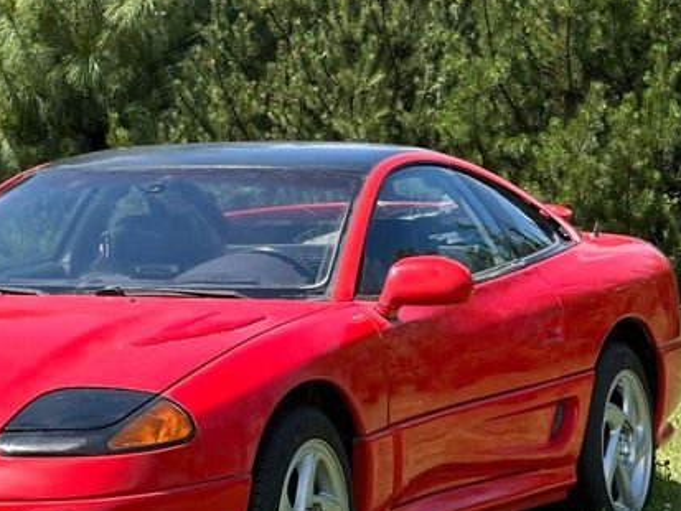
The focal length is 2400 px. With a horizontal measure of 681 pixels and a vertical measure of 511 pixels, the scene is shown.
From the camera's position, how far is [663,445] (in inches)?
398

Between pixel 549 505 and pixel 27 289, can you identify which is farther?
pixel 549 505

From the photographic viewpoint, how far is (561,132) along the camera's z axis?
1478cm

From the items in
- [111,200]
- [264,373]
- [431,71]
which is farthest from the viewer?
[431,71]

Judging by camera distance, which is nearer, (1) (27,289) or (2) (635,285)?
(1) (27,289)

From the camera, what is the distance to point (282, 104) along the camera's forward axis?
15469mm

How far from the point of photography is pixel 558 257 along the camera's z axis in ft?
28.8

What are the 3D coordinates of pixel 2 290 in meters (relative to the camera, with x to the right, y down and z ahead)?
(-1.05, 0.11, 7.42)

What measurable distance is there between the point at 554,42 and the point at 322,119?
157cm

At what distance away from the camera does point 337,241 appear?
7.52m

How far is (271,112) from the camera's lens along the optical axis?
610 inches

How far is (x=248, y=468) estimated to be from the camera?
6.39m

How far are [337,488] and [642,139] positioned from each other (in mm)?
8029

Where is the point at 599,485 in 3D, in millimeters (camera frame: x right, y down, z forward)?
(917, 816, 8669)

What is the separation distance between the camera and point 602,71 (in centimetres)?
1514

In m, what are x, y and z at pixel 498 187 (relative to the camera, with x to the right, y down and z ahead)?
(0.59, -0.26, 9.02)

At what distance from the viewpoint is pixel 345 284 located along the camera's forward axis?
7338mm

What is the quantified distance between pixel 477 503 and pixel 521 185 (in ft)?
24.2

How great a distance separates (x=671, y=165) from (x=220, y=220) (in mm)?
7575

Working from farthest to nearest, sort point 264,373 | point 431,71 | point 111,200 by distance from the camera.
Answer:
point 431,71 > point 111,200 > point 264,373

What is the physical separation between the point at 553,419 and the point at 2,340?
236 cm

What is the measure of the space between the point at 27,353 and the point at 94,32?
9.83 metres

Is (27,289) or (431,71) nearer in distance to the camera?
(27,289)
